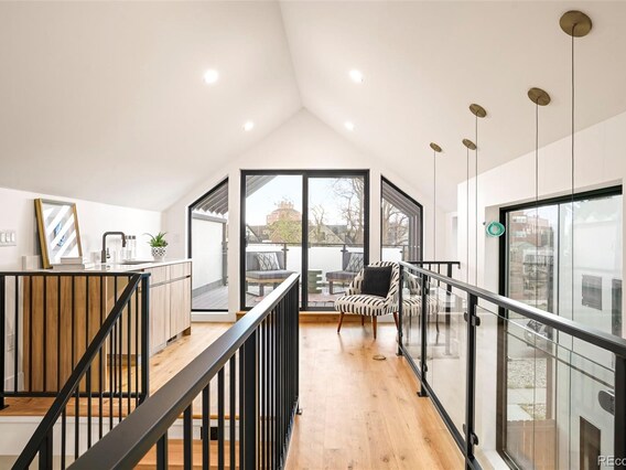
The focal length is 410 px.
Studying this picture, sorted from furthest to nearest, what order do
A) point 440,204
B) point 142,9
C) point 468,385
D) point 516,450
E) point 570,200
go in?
point 440,204 > point 570,200 > point 142,9 > point 468,385 > point 516,450

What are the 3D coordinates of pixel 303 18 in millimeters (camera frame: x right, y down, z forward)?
(-71, -1660, 3166)

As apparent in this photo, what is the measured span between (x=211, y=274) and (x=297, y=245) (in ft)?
4.38

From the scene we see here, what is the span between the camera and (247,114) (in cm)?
470

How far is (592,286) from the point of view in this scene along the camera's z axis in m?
2.66

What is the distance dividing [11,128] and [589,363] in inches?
127

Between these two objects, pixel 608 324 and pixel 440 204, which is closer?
pixel 608 324

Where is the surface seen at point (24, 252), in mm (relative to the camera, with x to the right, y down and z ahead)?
(-2262, 134, 3263)

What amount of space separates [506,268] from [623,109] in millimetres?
2184

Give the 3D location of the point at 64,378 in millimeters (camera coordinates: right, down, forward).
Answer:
(-1874, 1084, 3133)

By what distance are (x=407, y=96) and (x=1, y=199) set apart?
3188mm

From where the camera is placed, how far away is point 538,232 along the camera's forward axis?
346 cm

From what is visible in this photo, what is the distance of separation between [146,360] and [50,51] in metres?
1.96

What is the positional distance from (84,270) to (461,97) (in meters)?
3.09

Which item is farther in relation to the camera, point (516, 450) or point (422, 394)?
point (422, 394)

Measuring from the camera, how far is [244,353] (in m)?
1.17

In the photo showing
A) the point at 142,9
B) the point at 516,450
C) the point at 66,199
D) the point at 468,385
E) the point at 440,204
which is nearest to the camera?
the point at 516,450

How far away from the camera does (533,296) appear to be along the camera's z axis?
11.6ft

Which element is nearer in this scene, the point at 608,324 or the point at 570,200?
the point at 608,324

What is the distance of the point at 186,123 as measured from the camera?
3.99 m

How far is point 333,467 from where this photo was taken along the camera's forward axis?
217 centimetres

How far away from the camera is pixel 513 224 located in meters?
3.92

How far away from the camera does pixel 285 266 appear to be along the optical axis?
6011 millimetres
